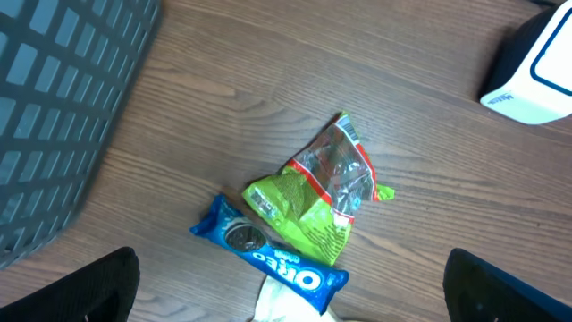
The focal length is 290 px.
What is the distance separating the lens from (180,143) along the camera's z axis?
14.64 inches

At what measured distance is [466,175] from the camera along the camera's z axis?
39.4 cm

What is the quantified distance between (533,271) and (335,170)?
12.68 inches

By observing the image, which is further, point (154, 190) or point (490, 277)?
point (154, 190)

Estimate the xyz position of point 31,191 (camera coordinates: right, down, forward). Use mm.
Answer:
(-213, 25, 239)

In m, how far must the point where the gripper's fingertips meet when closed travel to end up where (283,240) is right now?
0.290

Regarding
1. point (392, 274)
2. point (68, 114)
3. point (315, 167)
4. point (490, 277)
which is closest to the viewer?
point (490, 277)

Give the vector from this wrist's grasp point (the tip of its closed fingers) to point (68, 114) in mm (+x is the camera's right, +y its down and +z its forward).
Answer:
(-186, -74, 150)

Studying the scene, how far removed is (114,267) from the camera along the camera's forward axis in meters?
0.082

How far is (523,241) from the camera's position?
0.398m

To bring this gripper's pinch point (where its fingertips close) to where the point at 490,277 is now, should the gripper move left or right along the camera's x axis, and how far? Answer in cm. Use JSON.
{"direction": "right", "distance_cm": 5.2}

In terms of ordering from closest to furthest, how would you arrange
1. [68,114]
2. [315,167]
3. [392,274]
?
[68,114], [315,167], [392,274]

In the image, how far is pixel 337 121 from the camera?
14.11 inches

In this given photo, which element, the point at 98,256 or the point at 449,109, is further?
the point at 449,109

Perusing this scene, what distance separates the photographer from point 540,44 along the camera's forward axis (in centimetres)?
32.2

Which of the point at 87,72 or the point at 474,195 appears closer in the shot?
the point at 87,72

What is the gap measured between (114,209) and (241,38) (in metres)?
0.273

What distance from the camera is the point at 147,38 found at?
0.336 metres

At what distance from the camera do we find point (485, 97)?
0.375 m

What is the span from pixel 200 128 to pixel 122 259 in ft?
0.992

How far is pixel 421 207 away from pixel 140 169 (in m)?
0.372

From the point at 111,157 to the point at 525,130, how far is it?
556mm

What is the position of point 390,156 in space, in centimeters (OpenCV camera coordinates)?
(13.7, -0.7, 38.8)

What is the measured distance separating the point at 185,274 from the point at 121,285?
1.041ft

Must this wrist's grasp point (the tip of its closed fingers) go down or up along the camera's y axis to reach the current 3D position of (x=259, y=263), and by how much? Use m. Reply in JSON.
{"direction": "down", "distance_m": 0.087}

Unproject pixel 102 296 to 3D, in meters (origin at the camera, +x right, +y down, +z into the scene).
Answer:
(-0.049, 0.036, 0.077)

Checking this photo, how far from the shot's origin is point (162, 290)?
0.371 meters
